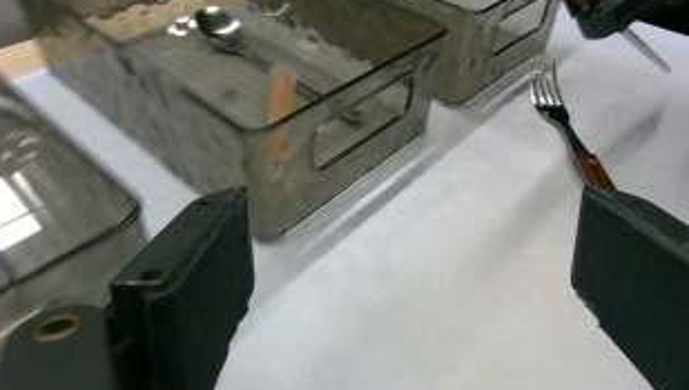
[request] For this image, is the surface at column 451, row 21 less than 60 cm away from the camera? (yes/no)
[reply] Yes
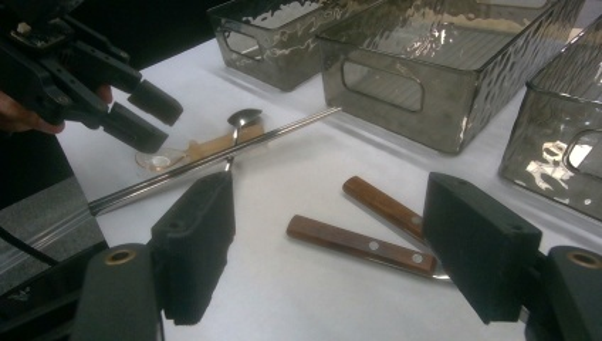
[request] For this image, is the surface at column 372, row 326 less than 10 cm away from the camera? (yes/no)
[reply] No
